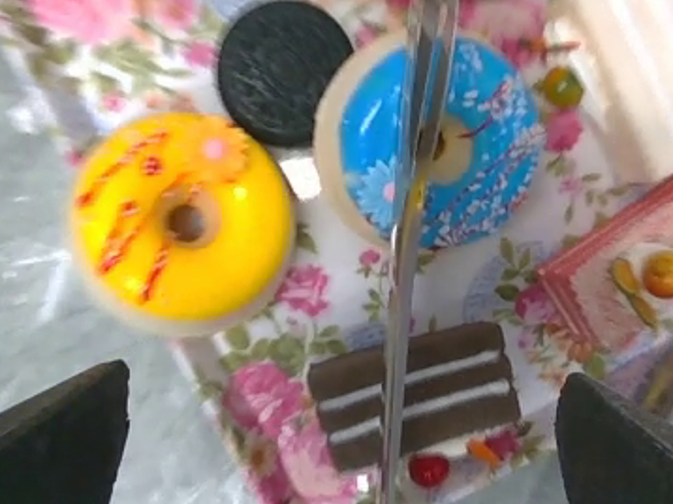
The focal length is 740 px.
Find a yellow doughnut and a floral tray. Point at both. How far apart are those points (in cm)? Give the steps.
Yellow doughnut: at (181, 222), depth ≈ 23.4 cm
Floral tray: at (106, 47), depth ≈ 24.2 cm
Difference in the image plane ≈ 6.5 cm
Depth difference = 24.2 - 23.4 = 0.8 cm
Total distance = sqrt(difference in the image plane^2 + depth difference^2) = sqrt(6.5^2 + 0.8^2) = 6.5 cm
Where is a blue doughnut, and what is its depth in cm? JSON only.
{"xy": [491, 100], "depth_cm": 21.7}
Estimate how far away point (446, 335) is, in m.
0.237
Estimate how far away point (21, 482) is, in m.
0.105
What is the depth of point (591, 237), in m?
0.243
